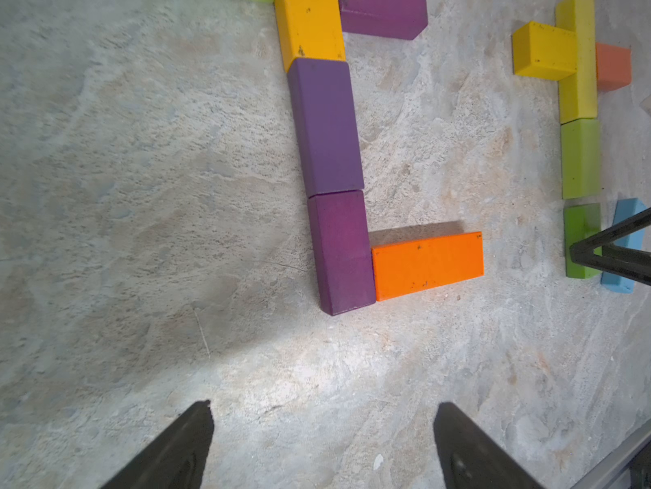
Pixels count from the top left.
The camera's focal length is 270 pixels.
- Which one is deeper in the image, the orange block at pixel (x=424, y=263) or the purple block at pixel (x=337, y=211)?
A: the orange block
B: the purple block
- A
- Would you say the orange block at pixel (x=424, y=263) is wider than 50 mm?
A: No
B: Yes
- A
- Ignore everything else; how wide is the purple block at pixel (x=337, y=211)?
- 30 mm
